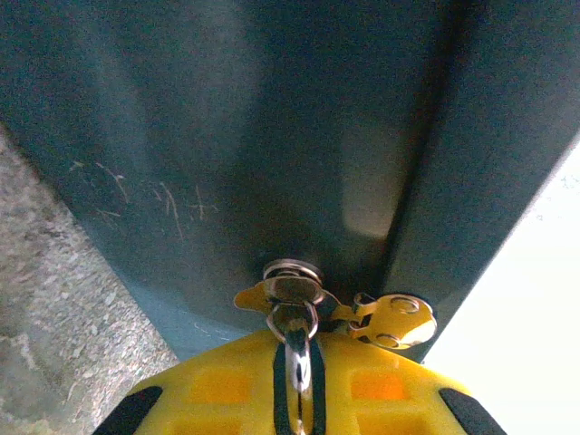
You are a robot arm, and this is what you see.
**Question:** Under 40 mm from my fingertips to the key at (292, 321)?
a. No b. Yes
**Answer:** b

